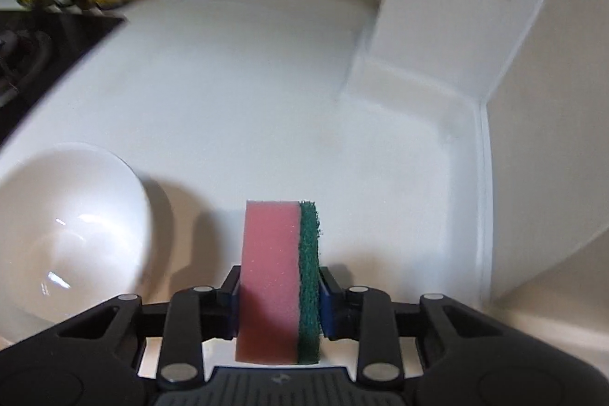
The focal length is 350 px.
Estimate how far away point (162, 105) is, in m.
0.35
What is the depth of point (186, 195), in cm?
29.8
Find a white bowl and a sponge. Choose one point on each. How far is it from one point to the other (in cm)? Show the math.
White bowl: pixel (60, 239), depth ≈ 25.1 cm
Sponge: pixel (279, 277), depth ≈ 12.0 cm
Offset in the image plane ≈ 19.2 cm
Depth offset = 25.1 - 12.0 = 13.1 cm
Distance = √(offset in the image plane² + depth offset²) = √(19.2² + 13.1²) = 23.2 cm
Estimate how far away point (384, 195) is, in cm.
31.4
